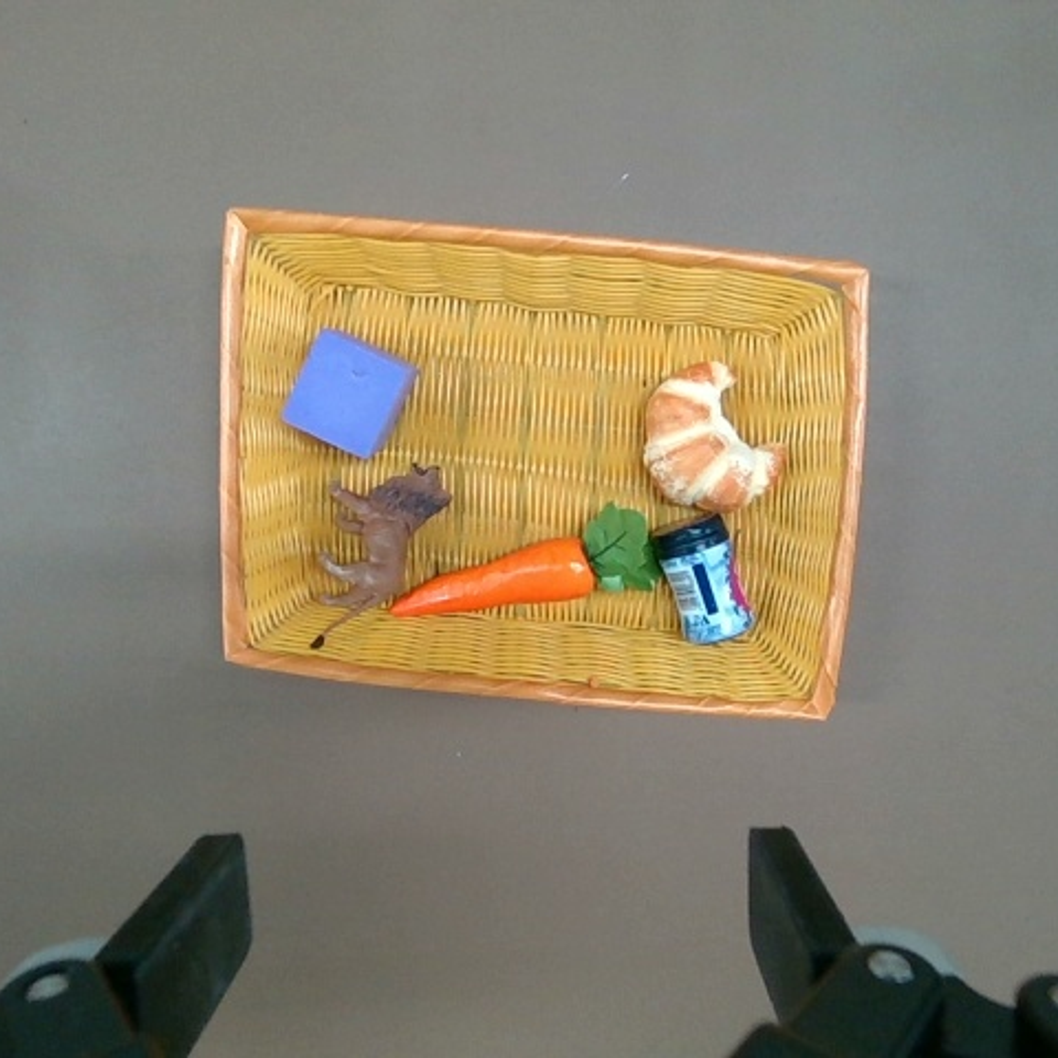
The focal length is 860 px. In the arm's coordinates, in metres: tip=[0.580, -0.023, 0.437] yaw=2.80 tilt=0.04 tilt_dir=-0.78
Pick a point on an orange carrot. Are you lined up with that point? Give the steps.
Orange carrot: pixel (549, 571)
Going straight down, the gripper lands at: (559, 563)
Offset right in the picture ≈ -0.007 m
Offset up in the picture ≈ -0.006 m
Picture right, in the arm's axes = (cos(yaw), sin(yaw)) = (cos(2.80), sin(2.80)) = (-0.942, 0.335)
Picture up, in the arm's axes = (-sin(yaw), cos(yaw)) = (-0.335, -0.942)
Move = offset right · picture right + offset up · picture up = -0.007 · (-0.942, 0.335) + (-0.006) · (-0.335, -0.942) = (0.009, 0.003) m
New position = tip + move = (0.580, -0.023) + (0.009, 0.003) = (0.589, -0.020) m
Length of the move = √(0.009² + 0.003²) = 0.009 m
Lined up (within 0.02 m)? 0.009 < 0.02, so yes
